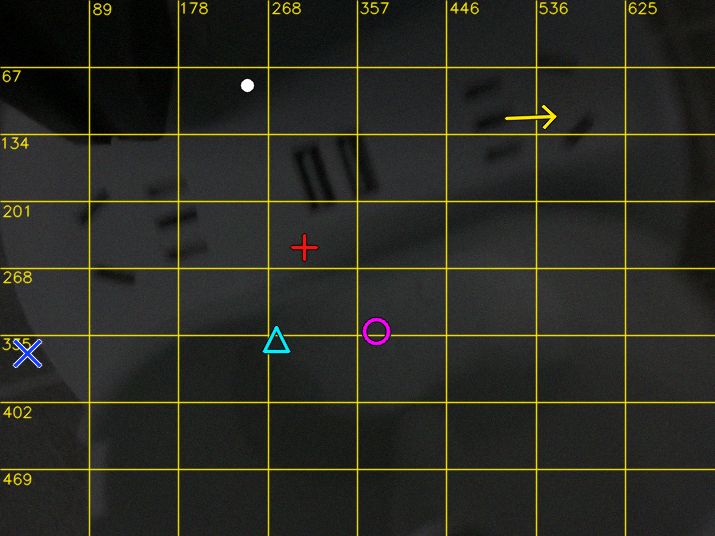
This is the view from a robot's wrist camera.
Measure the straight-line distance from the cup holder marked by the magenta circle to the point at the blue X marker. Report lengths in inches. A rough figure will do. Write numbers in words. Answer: Three inches.
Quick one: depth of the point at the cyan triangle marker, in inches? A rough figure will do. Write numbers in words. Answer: Five inches.
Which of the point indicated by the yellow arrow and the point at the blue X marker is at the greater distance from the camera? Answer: The point at the blue X marker.
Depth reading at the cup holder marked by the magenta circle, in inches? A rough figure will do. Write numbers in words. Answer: Five inches.
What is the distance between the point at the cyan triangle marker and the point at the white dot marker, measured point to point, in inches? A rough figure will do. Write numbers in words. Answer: Two inches.
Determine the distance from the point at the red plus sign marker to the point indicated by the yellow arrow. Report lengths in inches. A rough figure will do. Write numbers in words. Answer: Two inches.
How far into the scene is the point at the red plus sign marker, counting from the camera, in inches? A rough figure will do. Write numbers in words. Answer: Five inches.
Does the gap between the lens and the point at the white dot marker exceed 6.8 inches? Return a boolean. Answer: False
